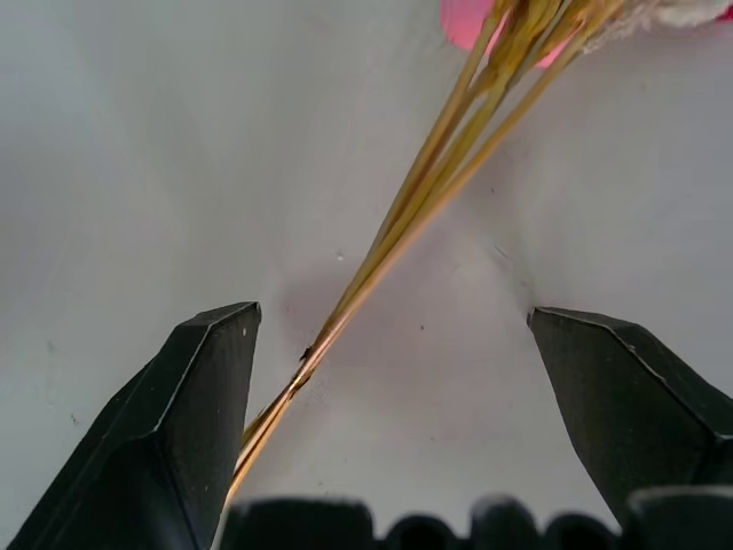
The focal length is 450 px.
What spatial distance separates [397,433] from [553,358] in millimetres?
40

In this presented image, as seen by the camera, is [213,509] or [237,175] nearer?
[213,509]

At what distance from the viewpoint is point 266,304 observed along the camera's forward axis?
112 millimetres

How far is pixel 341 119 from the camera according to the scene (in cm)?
11.3

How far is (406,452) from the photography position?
0.349ft

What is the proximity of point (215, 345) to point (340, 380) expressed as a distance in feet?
0.132

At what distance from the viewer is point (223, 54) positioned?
118mm

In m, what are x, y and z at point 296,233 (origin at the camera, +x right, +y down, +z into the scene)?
(-0.016, -0.010, 0.113)

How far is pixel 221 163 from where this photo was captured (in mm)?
116

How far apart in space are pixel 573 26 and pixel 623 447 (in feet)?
0.270

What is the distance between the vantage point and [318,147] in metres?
0.113

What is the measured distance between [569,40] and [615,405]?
0.074 metres

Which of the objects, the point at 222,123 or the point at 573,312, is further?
the point at 222,123

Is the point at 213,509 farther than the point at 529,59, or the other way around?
the point at 529,59

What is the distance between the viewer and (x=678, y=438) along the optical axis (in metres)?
0.063

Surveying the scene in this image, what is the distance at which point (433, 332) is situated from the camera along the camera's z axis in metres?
0.107

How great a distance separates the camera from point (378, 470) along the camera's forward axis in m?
0.107

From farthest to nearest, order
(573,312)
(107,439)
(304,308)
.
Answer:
(304,308) → (573,312) → (107,439)

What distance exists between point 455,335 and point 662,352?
4.4 cm

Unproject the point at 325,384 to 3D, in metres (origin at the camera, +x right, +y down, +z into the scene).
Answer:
(-0.008, 0.026, 0.108)

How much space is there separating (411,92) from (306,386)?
0.250 ft

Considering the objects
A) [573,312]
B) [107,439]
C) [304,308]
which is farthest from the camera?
[304,308]

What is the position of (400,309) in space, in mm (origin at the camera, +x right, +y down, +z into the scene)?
(9, 8, 108)
